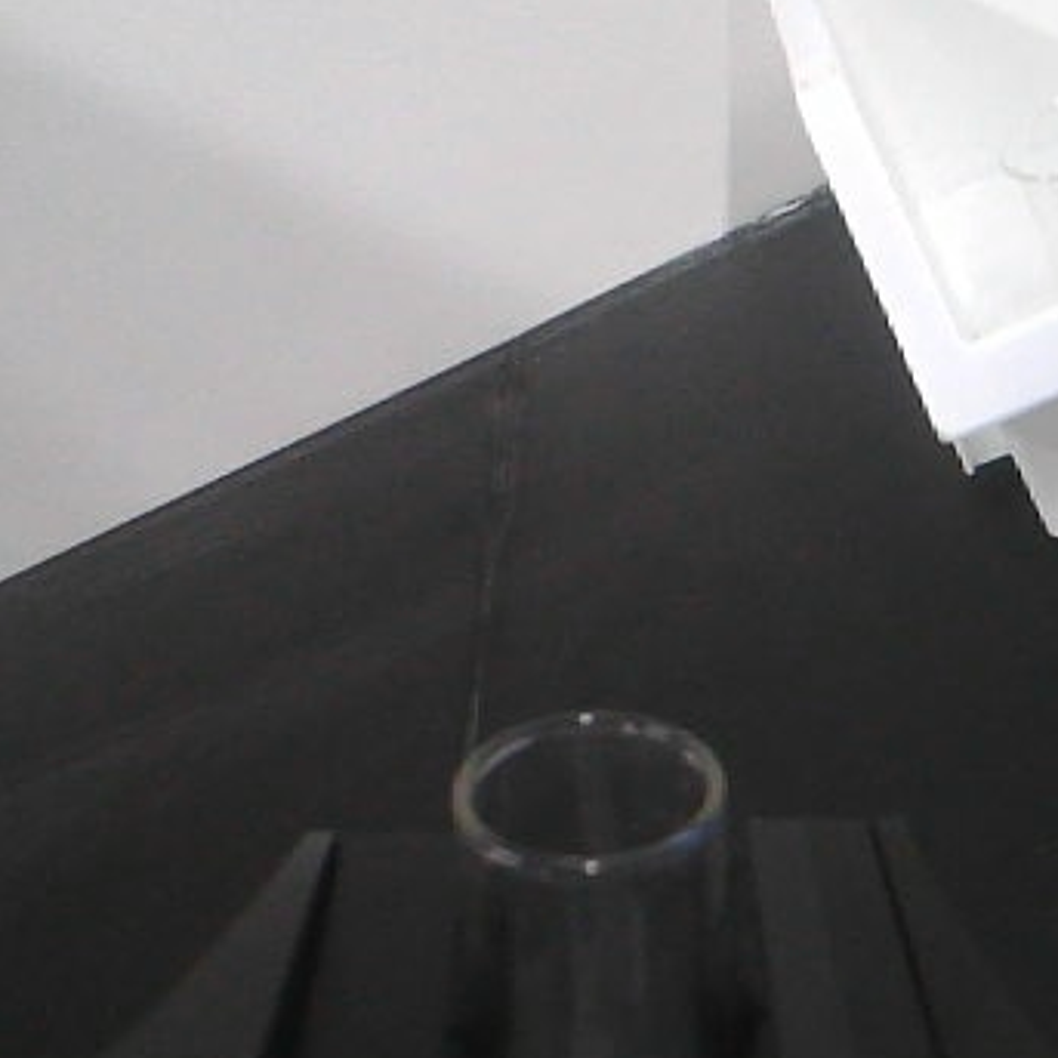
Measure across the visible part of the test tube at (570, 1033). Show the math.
True span ≈ 1.4 cm
Edge pixels: (490, 1035), (715, 1030)
Span in pixels = sqrt((715 - 490)^2 + (1035 - 1030)^2) = 225 px
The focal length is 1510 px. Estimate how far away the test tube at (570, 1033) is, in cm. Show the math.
Distance = focal length * true span / span in pixels = 1510 * 1.4 / 225 = 9.4 cm
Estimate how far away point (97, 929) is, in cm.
44.0
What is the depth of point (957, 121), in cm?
48.1
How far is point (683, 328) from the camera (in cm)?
55.6
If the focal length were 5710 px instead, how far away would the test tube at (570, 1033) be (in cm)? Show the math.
Distance = focal length * true span / span in pixels = 5710 * 1.4 / 225 = 35.5 cm
